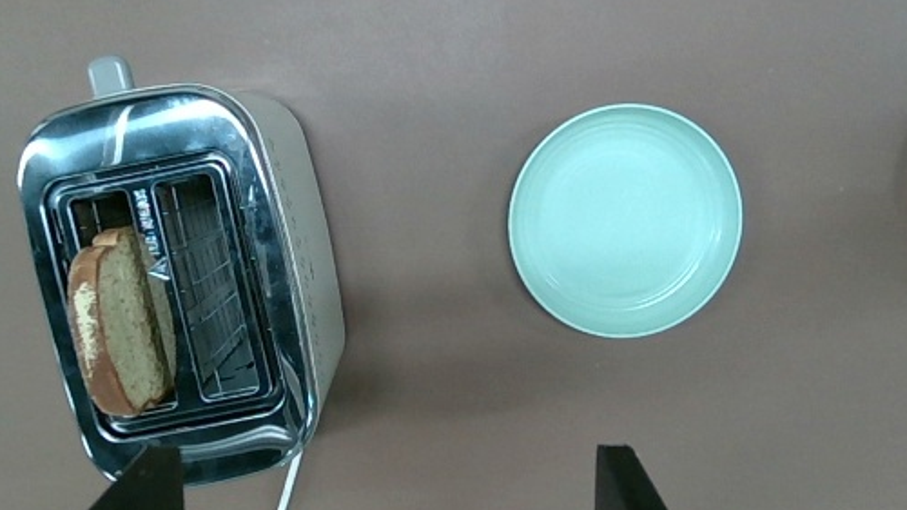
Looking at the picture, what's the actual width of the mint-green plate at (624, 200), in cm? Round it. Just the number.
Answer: 20
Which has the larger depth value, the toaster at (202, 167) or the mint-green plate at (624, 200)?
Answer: mint-green plate
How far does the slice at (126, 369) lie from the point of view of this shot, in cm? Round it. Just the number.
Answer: 39
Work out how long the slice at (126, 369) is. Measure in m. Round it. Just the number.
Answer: 0.10
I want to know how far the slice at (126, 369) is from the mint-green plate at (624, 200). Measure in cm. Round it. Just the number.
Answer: 41
